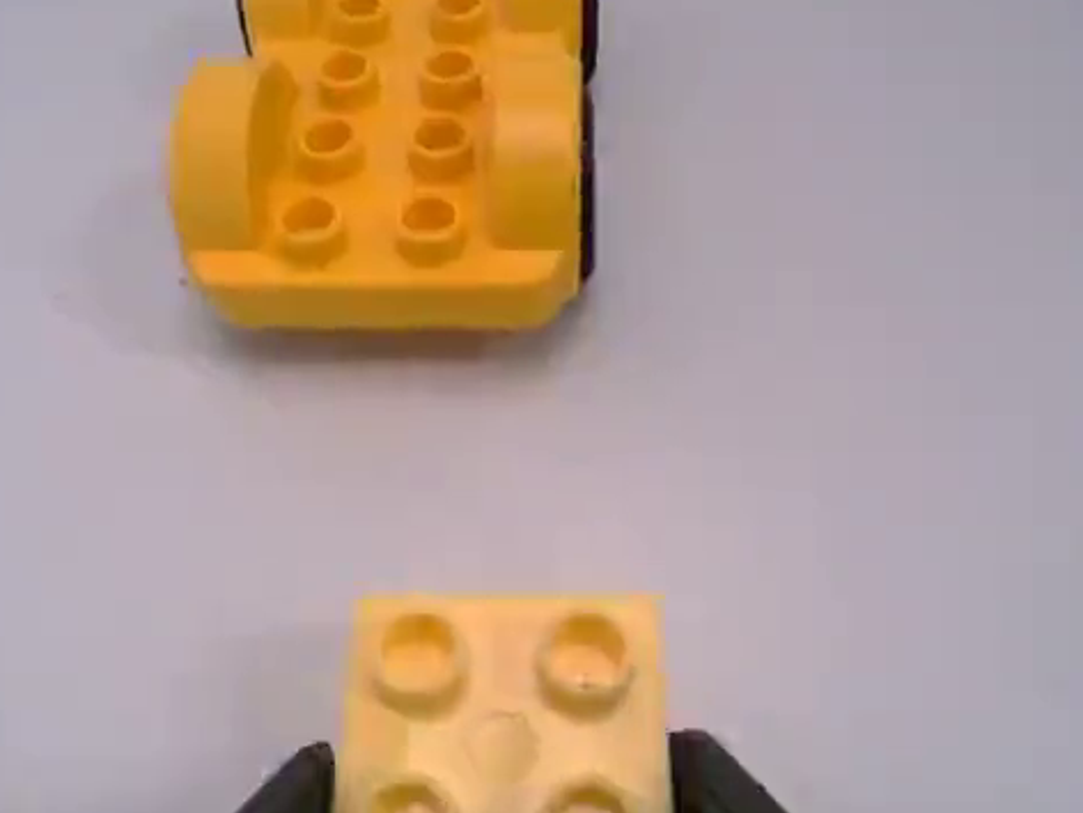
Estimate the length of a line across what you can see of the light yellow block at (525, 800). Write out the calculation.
Actual size ≈ 3.1 cm
Opposite edges: (336, 800), (668, 800)
Apparent size = 668 - 336 = 332 px
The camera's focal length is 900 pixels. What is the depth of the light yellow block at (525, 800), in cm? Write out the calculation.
Distance = focal length × actual size / apparent size = 900 × 3.1 / 332 = 8.4 cm
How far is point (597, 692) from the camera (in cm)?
8.5
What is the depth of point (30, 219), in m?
0.16
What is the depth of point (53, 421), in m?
0.13
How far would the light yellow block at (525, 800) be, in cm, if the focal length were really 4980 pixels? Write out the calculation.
Distance = focal length × actual size / apparent size = 4980 × 3.1 / 332 = 46.5 cm
